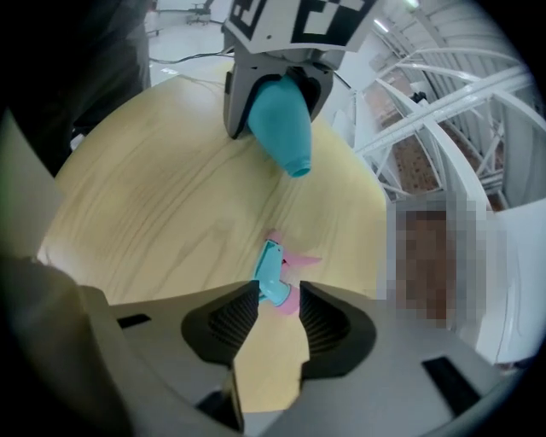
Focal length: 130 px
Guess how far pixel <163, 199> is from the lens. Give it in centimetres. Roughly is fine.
11 centimetres
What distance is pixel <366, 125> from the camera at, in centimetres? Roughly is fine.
103 centimetres
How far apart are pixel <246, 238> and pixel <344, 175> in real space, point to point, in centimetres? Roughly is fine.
25 centimetres
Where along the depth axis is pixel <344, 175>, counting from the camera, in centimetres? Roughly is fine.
26 centimetres
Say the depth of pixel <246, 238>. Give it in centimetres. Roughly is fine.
15 centimetres
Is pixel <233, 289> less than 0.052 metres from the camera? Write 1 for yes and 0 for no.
0
